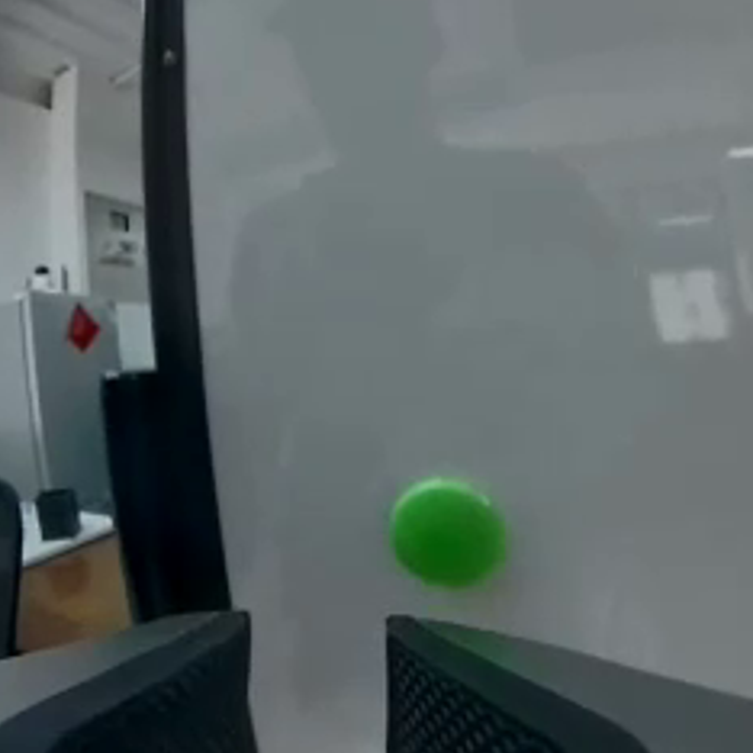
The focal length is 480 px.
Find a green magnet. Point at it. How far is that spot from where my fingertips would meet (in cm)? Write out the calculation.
Where the fingertips would meet: pixel (291, 598), depth ≈ 10.7 cm
Green magnet: pixel (452, 532), depth ≈ 12.3 cm
Forward = object depth - fingertip depth = 12.3 - 10.7 = 1.6 cm
Right of the fingertips ≈ 4.2 cm
Down from the fingertips ≈ -1.0 cm
Straight-line distance = √(forward² + right² + down²) = √(1.6² + 4.2² + (-1.0)²) = 4.6 cm
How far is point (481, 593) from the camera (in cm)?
12.6
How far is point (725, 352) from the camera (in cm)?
9.8
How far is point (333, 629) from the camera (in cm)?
14.5
